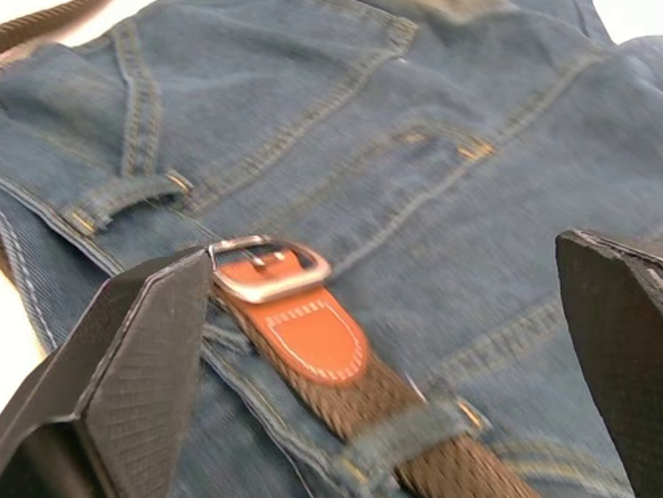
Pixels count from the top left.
Operator: Distance of the rectangular silver metal buckle at (269,269) relative to pixel (651,433)?
A) 13.7 cm
B) 7.8 cm
Robot: A
Operator: What's the spatial distance between pixel (629,95) and pixel (81,33)?
A) 69.5 cm
B) 148.6 cm
C) 32.5 cm
Robot: C
Operator: What's the difference between how far the rectangular silver metal buckle at (269,269) is and how far pixel (491,489) is from the camera?
A) 2.4 cm
B) 0.7 cm
C) 4.5 cm
D) 1.3 cm
Robot: C
Operator: Can you tell how far pixel (119,482) is from the camera?
A) 6.6 cm
B) 9.2 cm
Robot: A
Operator: depth of pixel (219,8)
A) 14.2 cm
B) 21.5 cm
C) 9.4 cm
D) 32.6 cm
Robot: D
Operator: How much further away from here is pixel (629,95) than pixel (651,433)?
A) 22.8 cm
B) 13.5 cm
Robot: A
Operator: pixel (131,220) further than 52 cm from cam
A) Yes
B) No
Robot: B
